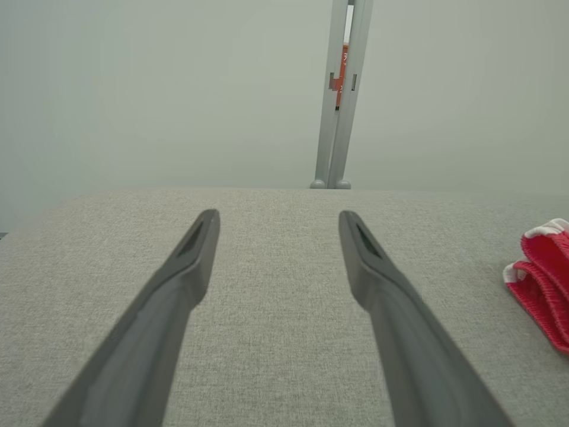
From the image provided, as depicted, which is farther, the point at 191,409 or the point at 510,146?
the point at 510,146

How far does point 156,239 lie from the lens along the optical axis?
310 millimetres

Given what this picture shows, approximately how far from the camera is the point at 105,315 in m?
0.227

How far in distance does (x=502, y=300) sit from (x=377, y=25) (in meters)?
0.573

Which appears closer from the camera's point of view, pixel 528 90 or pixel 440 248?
pixel 440 248

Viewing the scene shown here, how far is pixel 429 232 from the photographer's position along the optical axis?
1.123 ft

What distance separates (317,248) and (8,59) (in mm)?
765

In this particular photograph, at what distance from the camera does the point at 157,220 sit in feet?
1.125

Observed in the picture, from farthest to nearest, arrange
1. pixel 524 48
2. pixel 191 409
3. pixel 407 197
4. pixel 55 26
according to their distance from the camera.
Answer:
pixel 524 48 → pixel 55 26 → pixel 407 197 → pixel 191 409

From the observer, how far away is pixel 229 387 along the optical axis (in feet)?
0.614

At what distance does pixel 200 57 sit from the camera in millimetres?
593

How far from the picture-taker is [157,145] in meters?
0.683

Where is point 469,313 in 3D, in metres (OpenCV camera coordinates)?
(0.153, 0.082, 0.245)

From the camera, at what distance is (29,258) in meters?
0.285

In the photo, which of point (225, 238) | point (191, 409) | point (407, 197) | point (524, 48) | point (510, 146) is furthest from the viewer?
point (510, 146)

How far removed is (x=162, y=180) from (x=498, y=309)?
711 mm

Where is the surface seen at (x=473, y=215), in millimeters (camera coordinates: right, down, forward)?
(248, 2, 389)

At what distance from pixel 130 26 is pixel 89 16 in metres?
0.082

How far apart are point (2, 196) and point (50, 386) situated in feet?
2.689

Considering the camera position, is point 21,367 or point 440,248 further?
point 440,248

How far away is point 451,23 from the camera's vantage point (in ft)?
1.957

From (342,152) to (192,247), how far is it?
2.266 feet

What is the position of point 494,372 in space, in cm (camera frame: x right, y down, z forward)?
(14.5, 11.0, 20.5)
